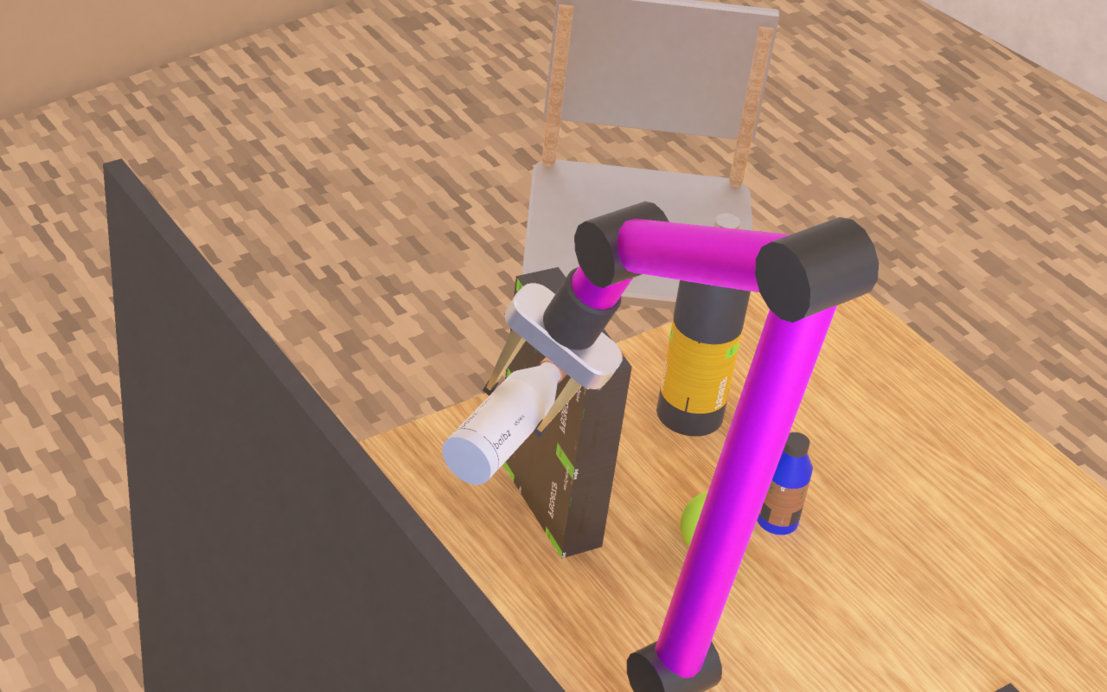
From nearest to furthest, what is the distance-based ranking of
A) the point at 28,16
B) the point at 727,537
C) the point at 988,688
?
the point at 727,537 < the point at 988,688 < the point at 28,16

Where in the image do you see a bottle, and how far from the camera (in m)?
(788, 488), 2.126 m

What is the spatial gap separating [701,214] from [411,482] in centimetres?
147.3

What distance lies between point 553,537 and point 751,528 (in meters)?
0.55

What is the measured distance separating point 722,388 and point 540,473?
0.29m

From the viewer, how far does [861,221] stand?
14.289ft

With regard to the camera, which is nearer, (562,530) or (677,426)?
(562,530)

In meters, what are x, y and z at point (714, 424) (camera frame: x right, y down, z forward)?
(0.207, 0.100, 2.298)

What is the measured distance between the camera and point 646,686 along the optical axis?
1768 mm

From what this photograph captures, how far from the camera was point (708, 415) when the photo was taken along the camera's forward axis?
2.28m

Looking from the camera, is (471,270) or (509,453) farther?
(471,270)

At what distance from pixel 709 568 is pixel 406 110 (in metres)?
3.06

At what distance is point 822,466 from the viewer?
2278 millimetres

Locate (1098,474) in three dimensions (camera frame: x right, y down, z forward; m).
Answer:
(1.139, 0.268, 3.739)

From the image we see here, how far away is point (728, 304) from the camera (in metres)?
2.16

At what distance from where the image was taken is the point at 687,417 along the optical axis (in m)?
2.28

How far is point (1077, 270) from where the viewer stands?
14.069ft

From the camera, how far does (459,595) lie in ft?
4.54
